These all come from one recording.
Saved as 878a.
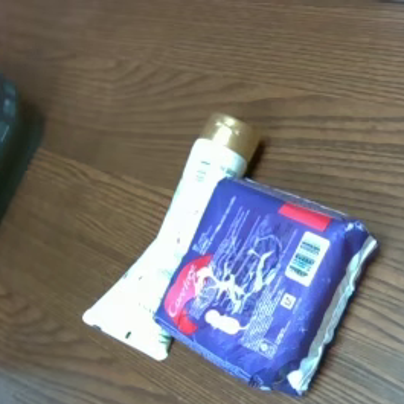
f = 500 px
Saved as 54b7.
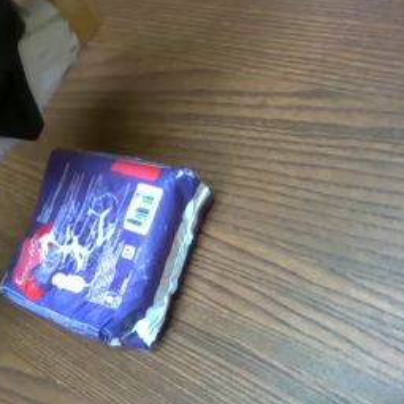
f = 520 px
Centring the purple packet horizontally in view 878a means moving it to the left.
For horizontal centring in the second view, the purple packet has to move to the right.
